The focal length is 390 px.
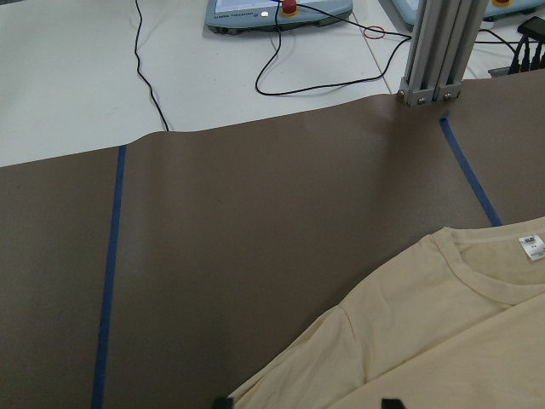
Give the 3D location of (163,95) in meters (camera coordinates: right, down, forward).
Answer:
(-0.204, -0.199, 0.726)

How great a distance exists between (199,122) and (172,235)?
0.303m

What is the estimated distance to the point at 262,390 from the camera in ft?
1.071

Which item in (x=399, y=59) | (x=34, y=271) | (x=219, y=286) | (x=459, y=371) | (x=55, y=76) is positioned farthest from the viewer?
(x=55, y=76)

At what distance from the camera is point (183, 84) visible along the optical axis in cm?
73.5

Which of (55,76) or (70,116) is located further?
(55,76)

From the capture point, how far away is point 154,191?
465 millimetres

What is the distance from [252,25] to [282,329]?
62.9cm

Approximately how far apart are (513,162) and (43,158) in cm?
69.5

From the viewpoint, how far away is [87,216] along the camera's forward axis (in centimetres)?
45.5

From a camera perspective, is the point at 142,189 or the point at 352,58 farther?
the point at 352,58

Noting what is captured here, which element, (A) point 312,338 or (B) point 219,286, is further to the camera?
(B) point 219,286

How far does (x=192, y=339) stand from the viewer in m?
0.362

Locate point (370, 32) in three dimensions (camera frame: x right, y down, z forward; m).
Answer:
(0.188, -0.330, 0.762)

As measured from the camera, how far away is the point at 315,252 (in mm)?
398

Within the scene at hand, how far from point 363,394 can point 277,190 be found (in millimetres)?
223

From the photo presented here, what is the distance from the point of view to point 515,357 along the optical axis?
0.324 metres

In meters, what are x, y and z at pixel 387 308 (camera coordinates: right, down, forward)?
(0.103, 0.096, 0.358)

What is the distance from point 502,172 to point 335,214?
18.8cm

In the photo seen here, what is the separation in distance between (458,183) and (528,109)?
148 mm

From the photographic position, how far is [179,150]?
19.54 inches

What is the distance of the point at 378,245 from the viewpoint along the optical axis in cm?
39.4

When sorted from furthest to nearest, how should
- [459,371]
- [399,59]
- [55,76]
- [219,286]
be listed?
[55,76], [399,59], [219,286], [459,371]
